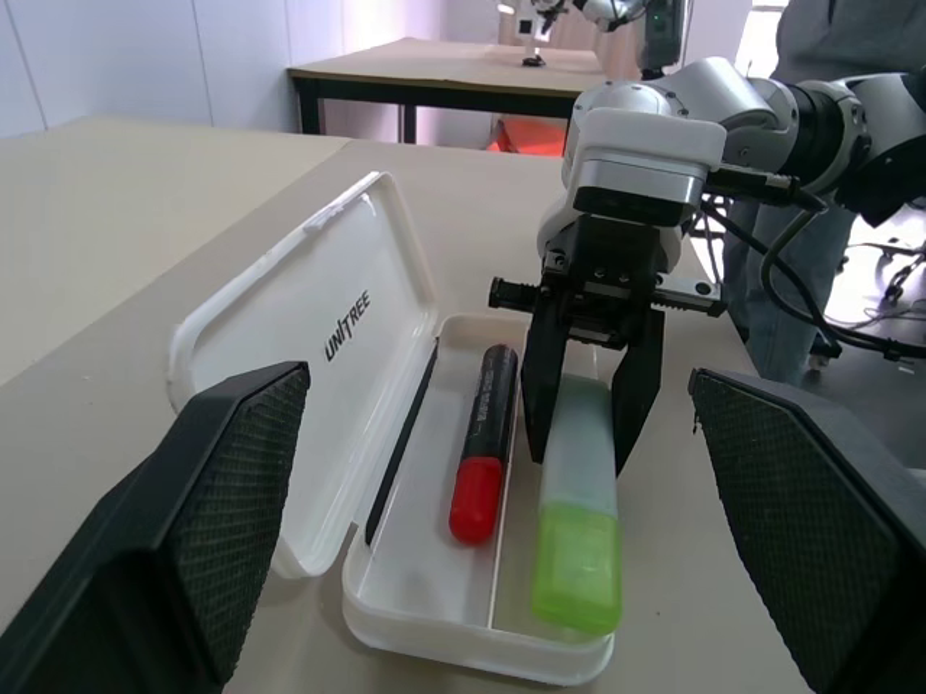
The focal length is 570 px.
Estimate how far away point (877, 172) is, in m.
0.31
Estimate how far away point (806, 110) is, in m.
0.30
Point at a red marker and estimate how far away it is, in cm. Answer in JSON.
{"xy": [481, 473], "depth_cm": 21.7}
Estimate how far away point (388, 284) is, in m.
0.28
